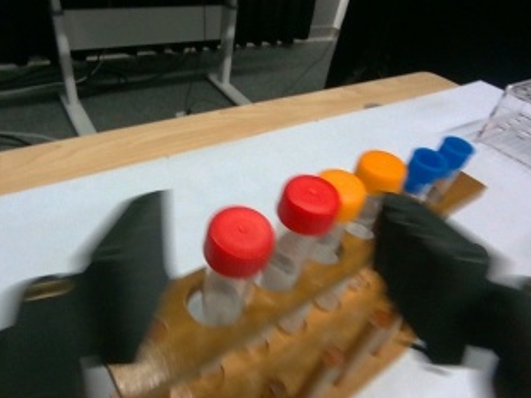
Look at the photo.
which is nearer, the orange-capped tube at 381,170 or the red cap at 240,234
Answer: the red cap
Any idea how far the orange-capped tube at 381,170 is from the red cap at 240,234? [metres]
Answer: 0.078 metres
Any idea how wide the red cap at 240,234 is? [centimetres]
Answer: 2.1 centimetres
